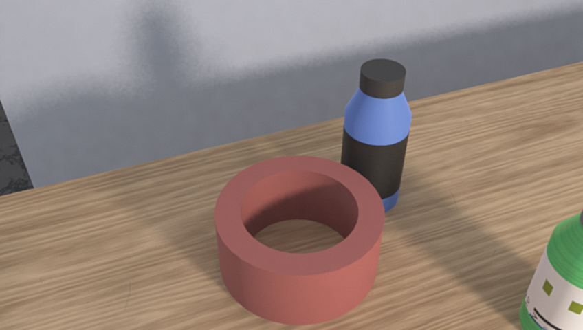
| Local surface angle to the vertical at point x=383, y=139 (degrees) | 0 |
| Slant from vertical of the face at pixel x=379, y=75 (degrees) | 90 |
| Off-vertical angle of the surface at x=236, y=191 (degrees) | 90 |
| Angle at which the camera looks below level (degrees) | 40 |
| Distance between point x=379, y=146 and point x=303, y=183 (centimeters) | 6.0 |
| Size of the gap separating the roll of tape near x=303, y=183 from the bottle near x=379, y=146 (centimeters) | 0.8 |
